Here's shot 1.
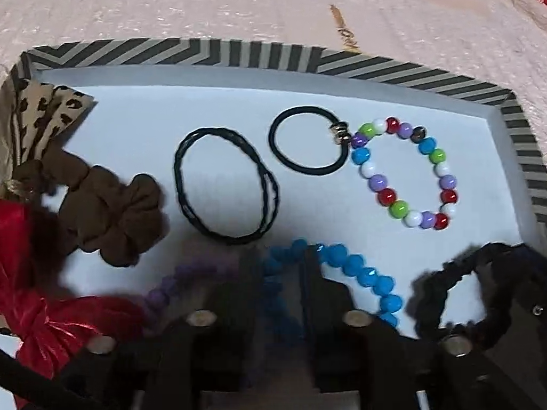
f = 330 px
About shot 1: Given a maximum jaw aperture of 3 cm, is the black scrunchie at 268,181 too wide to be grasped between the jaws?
yes
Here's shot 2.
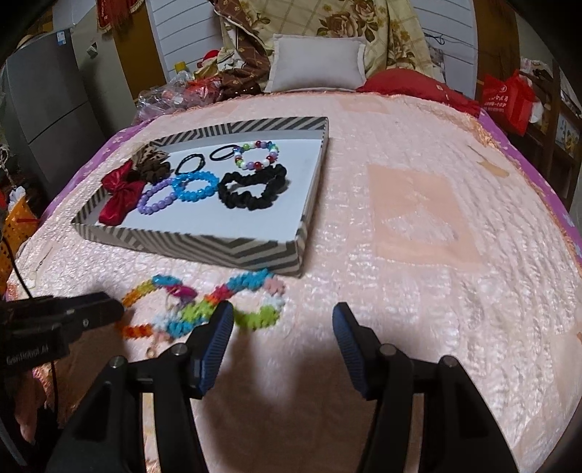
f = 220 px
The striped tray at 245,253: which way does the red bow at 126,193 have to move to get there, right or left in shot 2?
right
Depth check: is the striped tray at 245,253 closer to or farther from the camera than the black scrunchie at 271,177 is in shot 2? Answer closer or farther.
closer
